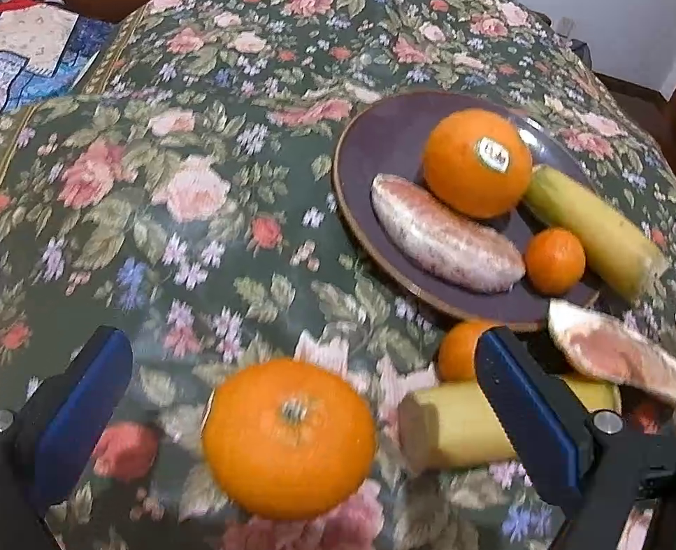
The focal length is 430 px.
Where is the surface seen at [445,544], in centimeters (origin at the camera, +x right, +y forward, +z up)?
(4.6, 14.9, -11.2)

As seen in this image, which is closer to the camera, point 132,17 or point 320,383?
point 320,383

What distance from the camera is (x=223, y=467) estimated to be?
130 mm

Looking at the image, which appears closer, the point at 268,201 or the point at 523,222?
the point at 268,201

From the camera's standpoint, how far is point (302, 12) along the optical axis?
1.490 ft

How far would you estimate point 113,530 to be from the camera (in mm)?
128

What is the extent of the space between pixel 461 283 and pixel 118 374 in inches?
6.74

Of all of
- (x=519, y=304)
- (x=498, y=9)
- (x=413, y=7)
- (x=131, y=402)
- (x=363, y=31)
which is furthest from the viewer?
(x=498, y=9)

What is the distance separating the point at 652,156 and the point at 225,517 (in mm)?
482

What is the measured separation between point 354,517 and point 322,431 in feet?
0.166

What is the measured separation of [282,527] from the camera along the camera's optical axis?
14.6 centimetres

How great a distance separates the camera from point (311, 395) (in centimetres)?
14.4

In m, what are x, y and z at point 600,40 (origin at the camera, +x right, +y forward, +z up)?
(1.227, 1.469, 0.991)

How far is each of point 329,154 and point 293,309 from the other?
11.1 centimetres

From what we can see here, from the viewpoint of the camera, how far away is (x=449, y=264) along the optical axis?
0.703 feet

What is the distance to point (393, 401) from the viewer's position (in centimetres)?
18.6

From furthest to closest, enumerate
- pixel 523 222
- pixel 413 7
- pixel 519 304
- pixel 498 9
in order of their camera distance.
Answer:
pixel 498 9 > pixel 413 7 > pixel 523 222 > pixel 519 304

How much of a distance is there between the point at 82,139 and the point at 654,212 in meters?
0.461

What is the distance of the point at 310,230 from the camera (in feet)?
0.751

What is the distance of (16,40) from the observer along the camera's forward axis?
0.553m

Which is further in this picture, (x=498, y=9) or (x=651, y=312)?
(x=498, y=9)

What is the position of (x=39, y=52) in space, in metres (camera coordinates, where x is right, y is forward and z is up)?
(-0.552, 0.572, 0.392)

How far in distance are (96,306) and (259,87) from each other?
271mm
